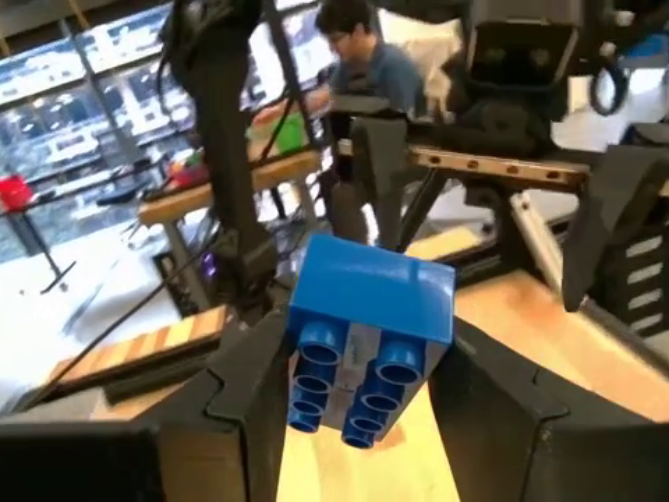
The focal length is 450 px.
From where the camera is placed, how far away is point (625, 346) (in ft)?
1.47

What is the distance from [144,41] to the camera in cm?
397.7

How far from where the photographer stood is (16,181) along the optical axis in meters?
3.65

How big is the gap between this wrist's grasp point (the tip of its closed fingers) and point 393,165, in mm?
135

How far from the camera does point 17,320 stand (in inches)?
141.92

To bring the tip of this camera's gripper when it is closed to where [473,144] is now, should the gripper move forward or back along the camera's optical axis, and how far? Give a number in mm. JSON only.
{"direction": "forward", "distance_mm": 128}

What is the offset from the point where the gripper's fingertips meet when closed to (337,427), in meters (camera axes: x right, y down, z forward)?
(-0.006, 0.029, 0.015)

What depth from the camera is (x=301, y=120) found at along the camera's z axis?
77.41 inches

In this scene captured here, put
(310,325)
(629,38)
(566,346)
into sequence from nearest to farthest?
1. (310,325)
2. (629,38)
3. (566,346)

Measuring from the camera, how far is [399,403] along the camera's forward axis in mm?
99

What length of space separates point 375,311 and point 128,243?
4915mm

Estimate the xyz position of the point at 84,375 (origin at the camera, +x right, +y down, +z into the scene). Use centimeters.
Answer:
(-38.1, 19.0, 66.9)

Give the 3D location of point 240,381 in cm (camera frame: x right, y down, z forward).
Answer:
(-1.5, 2.0, 6.9)

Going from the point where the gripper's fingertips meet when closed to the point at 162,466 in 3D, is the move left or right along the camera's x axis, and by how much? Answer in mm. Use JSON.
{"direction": "left", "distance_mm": 20}

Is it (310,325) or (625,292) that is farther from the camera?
(625,292)

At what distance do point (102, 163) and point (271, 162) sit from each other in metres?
3.08

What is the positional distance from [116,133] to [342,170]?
14.832ft

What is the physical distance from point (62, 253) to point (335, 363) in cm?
510.4

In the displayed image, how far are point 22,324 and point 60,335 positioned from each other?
2.162 feet

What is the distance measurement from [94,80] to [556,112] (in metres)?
4.63

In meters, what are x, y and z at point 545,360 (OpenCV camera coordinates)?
(0.213, 0.110, 0.459)

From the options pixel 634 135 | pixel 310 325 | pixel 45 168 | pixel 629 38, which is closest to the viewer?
pixel 310 325

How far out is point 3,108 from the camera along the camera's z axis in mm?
3936

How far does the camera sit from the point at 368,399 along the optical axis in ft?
0.34

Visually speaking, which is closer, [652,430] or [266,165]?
[652,430]

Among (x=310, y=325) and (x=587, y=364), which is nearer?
(x=310, y=325)

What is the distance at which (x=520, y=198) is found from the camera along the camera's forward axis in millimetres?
578
